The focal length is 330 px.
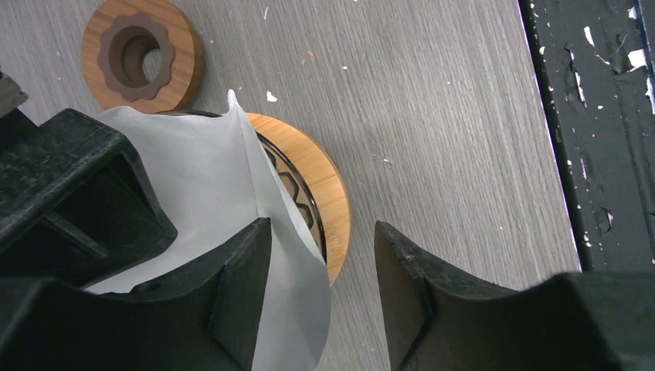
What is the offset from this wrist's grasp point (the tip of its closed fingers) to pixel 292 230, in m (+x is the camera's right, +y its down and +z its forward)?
(-0.013, 0.001, 0.000)

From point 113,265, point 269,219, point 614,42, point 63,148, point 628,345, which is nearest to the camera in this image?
point 628,345

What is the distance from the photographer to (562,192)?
239 millimetres

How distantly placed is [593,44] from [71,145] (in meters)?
0.30

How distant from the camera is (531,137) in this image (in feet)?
0.78

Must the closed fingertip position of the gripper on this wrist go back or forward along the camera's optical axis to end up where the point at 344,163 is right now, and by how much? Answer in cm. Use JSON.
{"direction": "forward", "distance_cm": 11.5}

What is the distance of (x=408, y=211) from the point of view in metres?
0.26

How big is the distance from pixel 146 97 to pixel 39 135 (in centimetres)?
18.8

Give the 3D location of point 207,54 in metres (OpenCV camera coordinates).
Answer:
(-0.099, -0.110, 0.274)

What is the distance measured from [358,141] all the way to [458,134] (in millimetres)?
75

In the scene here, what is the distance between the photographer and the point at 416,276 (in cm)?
8.3

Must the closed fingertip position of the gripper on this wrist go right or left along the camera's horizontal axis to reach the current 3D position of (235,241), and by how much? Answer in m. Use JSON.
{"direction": "left", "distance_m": 0.029}

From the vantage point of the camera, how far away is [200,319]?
69mm

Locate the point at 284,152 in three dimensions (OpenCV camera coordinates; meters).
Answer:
(-0.021, -0.017, 0.167)

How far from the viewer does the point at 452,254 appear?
258 millimetres

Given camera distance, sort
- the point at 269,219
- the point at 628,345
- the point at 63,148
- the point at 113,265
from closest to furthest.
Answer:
the point at 628,345
the point at 63,148
the point at 113,265
the point at 269,219

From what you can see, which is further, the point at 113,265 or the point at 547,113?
the point at 547,113

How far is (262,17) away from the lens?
0.861 ft

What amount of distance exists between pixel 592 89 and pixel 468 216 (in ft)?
0.39

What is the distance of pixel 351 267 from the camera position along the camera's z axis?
273 mm

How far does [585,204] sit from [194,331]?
0.27 m

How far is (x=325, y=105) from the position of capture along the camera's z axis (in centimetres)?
26.2

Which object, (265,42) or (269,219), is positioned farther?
(265,42)

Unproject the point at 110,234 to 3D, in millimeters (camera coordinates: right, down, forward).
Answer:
(-74, 16, 112)

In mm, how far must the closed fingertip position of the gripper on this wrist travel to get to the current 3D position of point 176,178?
69

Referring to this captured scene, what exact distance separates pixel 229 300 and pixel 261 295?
45 mm
